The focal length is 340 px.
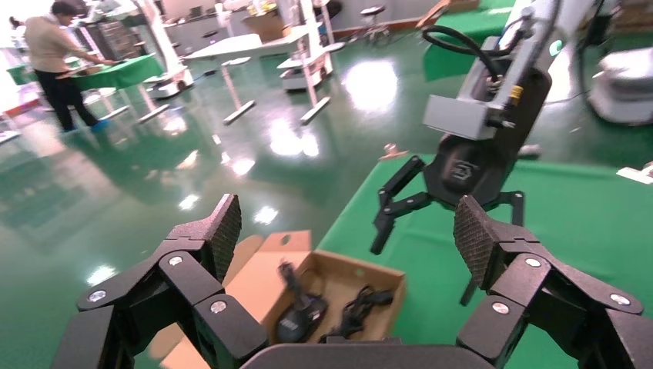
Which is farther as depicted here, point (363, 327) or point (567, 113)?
point (567, 113)

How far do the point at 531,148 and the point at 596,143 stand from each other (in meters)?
0.393

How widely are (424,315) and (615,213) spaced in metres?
0.436

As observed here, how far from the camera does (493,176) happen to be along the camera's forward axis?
0.345 m

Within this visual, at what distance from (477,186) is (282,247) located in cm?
47.7

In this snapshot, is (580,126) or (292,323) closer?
(292,323)

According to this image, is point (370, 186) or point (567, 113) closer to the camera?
point (370, 186)

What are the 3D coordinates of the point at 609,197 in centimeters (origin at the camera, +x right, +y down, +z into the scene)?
(57.8, 1.8, 67.9)

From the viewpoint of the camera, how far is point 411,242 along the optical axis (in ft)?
2.295

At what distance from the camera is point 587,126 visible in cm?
231.9

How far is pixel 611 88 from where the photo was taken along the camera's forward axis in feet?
7.102

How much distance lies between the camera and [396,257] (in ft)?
2.221

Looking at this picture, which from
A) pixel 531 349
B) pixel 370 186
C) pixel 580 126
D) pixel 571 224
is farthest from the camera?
pixel 580 126

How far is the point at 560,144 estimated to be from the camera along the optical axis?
222.5 centimetres

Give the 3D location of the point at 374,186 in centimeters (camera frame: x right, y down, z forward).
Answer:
(12.3, -0.6, 87.5)

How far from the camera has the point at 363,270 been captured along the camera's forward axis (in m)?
0.606

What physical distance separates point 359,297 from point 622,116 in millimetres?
2571

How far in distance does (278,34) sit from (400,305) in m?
3.434

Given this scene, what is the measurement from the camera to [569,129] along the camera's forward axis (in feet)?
7.665

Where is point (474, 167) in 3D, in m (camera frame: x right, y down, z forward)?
(0.153, -0.021, 0.346)

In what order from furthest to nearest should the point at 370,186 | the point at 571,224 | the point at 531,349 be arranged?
the point at 370,186 → the point at 571,224 → the point at 531,349

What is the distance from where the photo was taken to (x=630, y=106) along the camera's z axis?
2139 millimetres

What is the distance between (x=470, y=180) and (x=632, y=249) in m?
0.461
